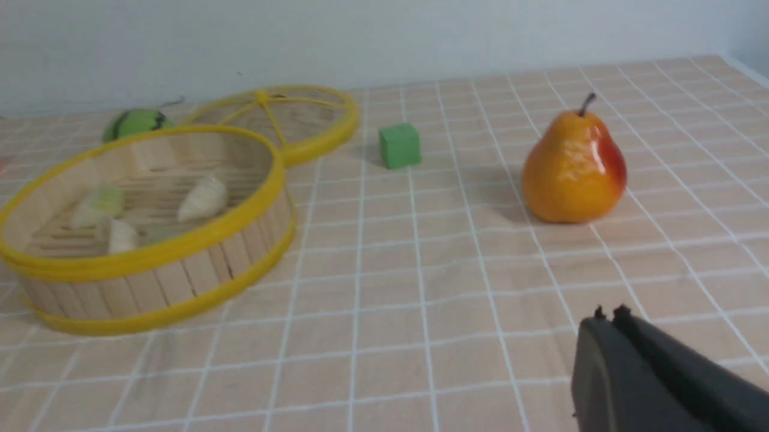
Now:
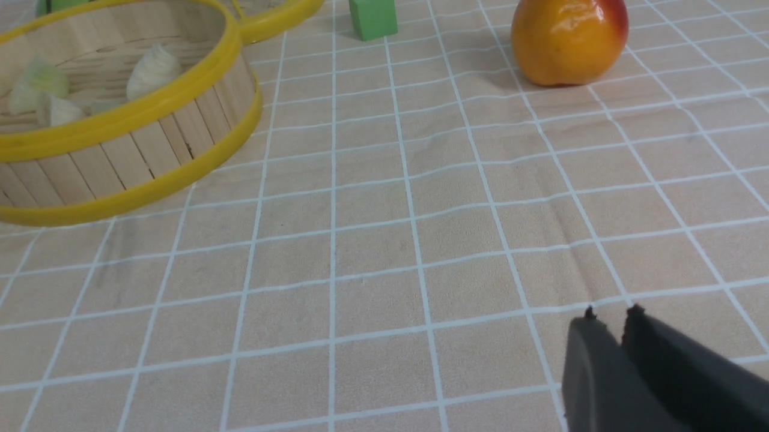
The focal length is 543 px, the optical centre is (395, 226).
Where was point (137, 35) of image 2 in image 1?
[189, 160]
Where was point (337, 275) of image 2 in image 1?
[356, 397]
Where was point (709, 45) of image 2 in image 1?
[701, 190]
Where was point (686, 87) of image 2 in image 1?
[680, 229]
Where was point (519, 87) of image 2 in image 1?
[528, 222]
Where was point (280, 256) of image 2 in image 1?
[304, 376]
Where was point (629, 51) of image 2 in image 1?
[629, 193]
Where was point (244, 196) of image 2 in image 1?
[274, 314]
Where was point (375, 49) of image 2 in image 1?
[399, 177]
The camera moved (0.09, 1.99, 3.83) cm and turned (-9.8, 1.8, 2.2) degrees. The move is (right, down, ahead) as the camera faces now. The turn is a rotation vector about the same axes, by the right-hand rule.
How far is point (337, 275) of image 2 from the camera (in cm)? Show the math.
In image 1: (356, 397)
Lens distortion: small
Without the rotation = (356, 397) rotated by (9.8, -1.8, -2.2) degrees = (345, 301)
Shift in y = 301 − 275 = 26 px
Pixels from centre = 301 − 226 = 75 px
Depth = (focal length × move down − pixels from centre × move ahead) / shift = (543 × 1.99 − 75 × 3.83) / 26 = (1080.57 − 287.25) / 26 = 793.32 / 26 = 30.5 cm
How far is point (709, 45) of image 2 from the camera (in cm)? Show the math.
In image 1: (701, 190)
Lens distortion: small
Without the rotation = (701, 190) rotated by (9.8, -1.8, -2.2) degrees = (684, 84)
Shift in y = 84 − 45 = 39 px
Pixels from centre = 84 − 226 = -142 px
Depth = (focal length × move down − pixels from centre × move ahead) / shift = (543 × 1.99 − (-142) × 3.83) / 39 = (1080.57 − (-543.86)) / 39 = 1624.43 / 39 = 41.7 cm
